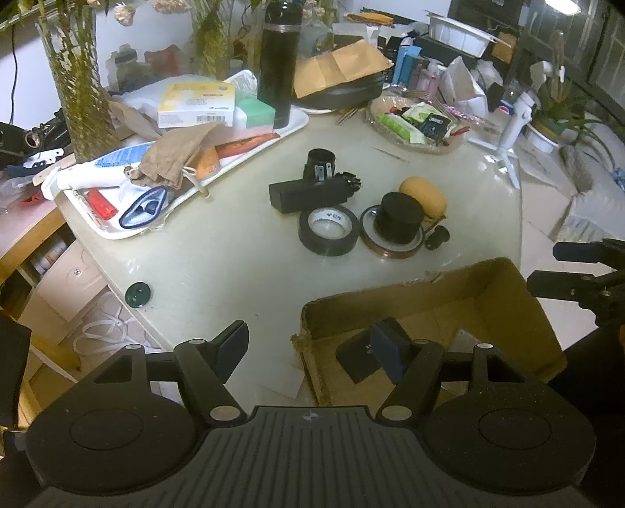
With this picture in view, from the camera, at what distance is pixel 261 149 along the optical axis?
42.2 centimetres

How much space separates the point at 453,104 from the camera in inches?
25.97

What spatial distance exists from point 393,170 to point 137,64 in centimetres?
74.4

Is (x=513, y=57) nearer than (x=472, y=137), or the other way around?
(x=472, y=137)

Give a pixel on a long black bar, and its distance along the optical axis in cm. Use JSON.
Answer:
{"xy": [307, 194], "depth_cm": 33.4}

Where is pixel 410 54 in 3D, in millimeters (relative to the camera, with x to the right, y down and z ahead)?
(287, -583, 635)

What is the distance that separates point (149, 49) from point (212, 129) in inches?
25.57

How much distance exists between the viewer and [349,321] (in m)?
0.248

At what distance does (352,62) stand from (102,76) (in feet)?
2.380

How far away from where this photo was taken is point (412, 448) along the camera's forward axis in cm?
4.7

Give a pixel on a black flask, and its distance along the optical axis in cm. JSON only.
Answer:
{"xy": [279, 63], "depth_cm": 39.8}

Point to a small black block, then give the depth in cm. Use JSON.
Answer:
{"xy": [358, 362], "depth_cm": 23.7}

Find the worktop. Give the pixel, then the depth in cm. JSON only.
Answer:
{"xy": [219, 250], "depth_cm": 31.9}

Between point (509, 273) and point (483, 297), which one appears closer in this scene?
point (509, 273)

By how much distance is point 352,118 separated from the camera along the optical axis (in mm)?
565

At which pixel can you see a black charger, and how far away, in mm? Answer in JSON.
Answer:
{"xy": [320, 164], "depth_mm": 368}

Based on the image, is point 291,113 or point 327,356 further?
point 291,113

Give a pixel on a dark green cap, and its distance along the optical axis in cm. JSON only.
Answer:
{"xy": [138, 294], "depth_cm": 26.4}

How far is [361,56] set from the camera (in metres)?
0.486

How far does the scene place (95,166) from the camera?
12.51 inches

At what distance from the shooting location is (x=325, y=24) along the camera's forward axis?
2.081 feet

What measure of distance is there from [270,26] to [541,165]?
141.7cm

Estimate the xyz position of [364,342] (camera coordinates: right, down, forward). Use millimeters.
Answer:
(48, 73, 246)
